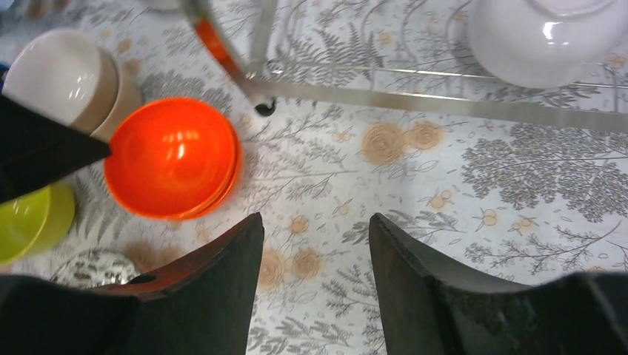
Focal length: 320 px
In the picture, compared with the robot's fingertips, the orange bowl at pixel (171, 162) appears higher.
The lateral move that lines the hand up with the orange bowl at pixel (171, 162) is 13.9 cm left.
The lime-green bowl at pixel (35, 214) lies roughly 39.7 cm from the fingertips.
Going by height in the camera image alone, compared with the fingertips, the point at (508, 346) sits lower.
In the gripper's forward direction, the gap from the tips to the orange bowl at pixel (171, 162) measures 12.8 cm.
